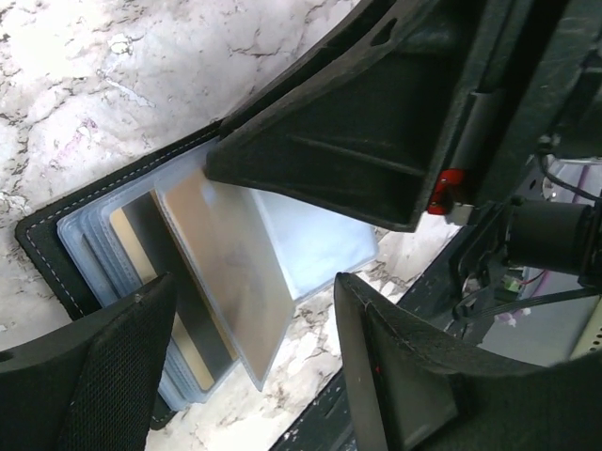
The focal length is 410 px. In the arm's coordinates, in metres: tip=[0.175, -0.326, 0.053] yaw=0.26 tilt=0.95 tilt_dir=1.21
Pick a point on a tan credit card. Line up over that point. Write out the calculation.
Tan credit card: pixel (211, 211)
Spot straight below the gripper: (221, 269)
Error right in the image ≈ -0.002 m
Error up in the image ≈ 0.023 m
Image right, in the arm's axes = (cos(yaw), sin(yaw)) = (cos(0.26), sin(0.26)) = (0.966, 0.257)
Image up, in the arm's axes = (-sin(yaw), cos(yaw)) = (-0.257, 0.966)
Move = error right × image right + error up × image up = -0.002 × (0.966, 0.257) + 0.023 × (-0.257, 0.966) = (-0.008, 0.022) m
Goal = tip + move = (0.175, -0.326) + (-0.008, 0.022) = (0.167, -0.304) m
Length of the move = √((-0.008)² + 0.022²) = 0.023 m
Lined up to begin with (within 0.02 m)? 0.023 ≥ 0.02, so no
